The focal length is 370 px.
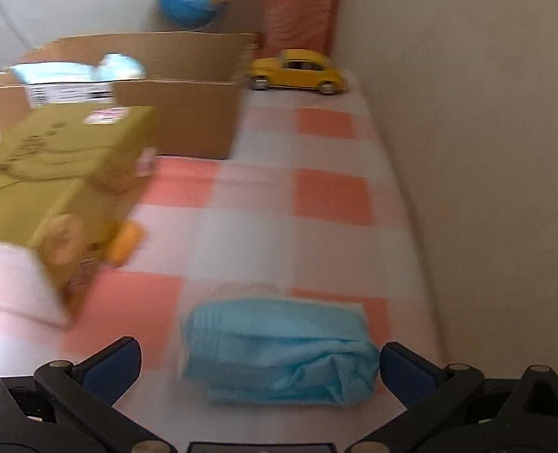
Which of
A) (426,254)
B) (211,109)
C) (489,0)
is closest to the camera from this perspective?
(489,0)

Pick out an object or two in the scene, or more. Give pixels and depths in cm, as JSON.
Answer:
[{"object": "folded blue face mask", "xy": [280, 354], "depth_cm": 11.0}]

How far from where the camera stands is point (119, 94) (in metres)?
0.241

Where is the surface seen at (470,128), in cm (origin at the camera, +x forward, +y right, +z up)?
(18.5, 10.8, 5.7)

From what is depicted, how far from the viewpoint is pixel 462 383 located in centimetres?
7.7

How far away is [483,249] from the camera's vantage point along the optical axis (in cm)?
16.2

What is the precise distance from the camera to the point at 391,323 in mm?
187

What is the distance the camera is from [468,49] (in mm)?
185

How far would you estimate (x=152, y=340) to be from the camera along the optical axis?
0.166 meters

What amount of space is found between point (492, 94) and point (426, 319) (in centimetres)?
12.8

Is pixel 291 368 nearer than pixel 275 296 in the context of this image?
Yes

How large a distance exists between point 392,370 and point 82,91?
0.270 metres

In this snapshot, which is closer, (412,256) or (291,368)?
(291,368)

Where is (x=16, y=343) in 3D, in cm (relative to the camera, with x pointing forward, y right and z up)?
(15.1, -13.7, -5.9)

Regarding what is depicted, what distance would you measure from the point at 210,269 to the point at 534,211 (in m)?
0.165

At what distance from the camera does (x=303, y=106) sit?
373 mm

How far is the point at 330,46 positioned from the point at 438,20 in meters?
0.623

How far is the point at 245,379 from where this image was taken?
111 mm
